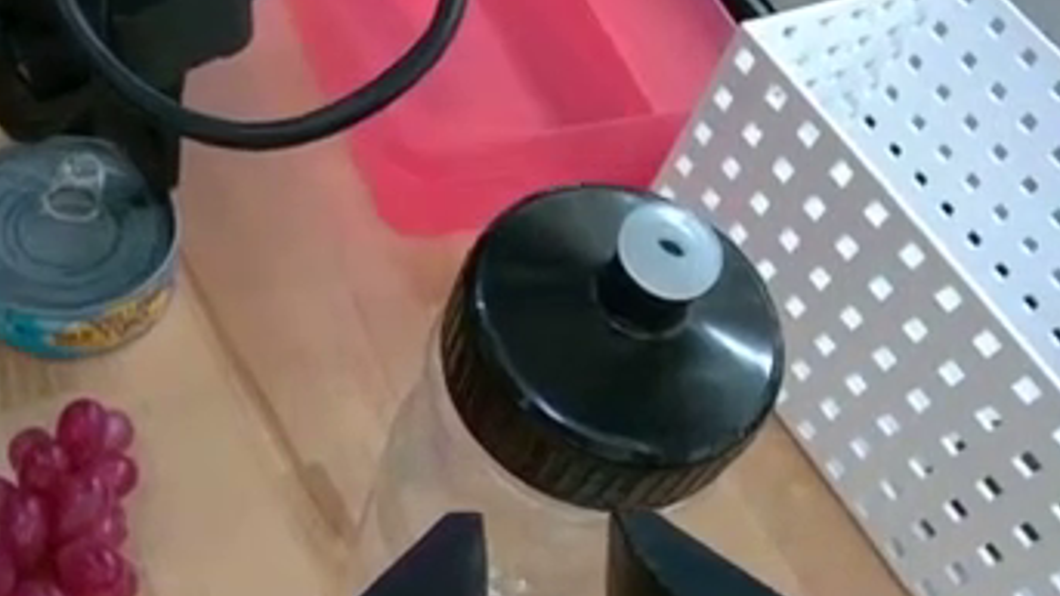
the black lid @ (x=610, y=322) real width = 0.063 metres
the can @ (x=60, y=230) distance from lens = 0.377 metres
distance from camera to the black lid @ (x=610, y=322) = 0.187 metres
